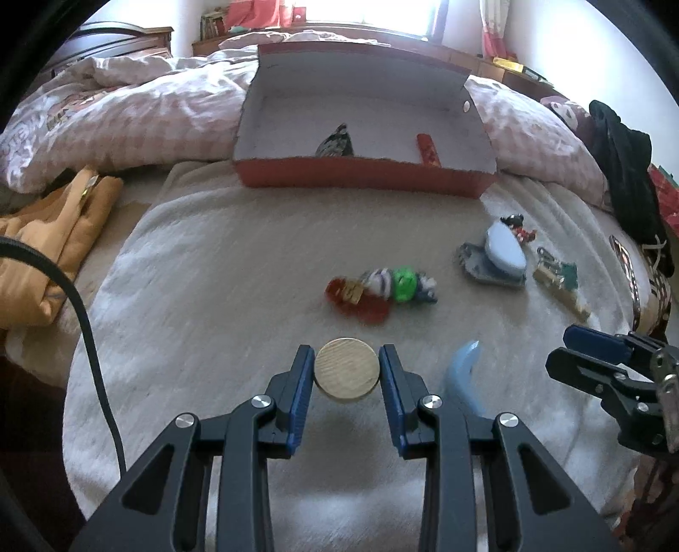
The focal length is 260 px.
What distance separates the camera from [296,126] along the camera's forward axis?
0.270 metres

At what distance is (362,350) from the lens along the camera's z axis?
0.116m

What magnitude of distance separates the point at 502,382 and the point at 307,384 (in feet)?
0.408

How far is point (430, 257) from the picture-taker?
0.202m

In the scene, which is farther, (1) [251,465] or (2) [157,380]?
(2) [157,380]

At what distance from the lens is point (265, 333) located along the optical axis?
151mm

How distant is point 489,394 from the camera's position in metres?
0.132

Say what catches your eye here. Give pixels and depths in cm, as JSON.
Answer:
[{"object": "open red box", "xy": [365, 176], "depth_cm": 23.8}, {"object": "round wooden disc", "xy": [346, 368], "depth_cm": 11.1}, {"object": "white blanket", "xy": [212, 263], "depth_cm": 18.2}]

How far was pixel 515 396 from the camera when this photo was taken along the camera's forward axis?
13.0 cm

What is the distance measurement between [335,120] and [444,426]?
0.329 metres

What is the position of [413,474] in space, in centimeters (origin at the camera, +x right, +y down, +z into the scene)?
(3.5, 9.7, 10.5)

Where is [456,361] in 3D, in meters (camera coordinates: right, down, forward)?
(0.062, 0.043, 0.132)

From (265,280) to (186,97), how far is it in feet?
1.054

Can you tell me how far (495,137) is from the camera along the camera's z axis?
30.2 centimetres

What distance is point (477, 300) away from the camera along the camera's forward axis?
177 millimetres

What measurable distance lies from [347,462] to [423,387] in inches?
2.41

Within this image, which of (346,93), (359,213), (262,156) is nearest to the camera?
(359,213)

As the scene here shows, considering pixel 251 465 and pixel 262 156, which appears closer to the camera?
pixel 251 465
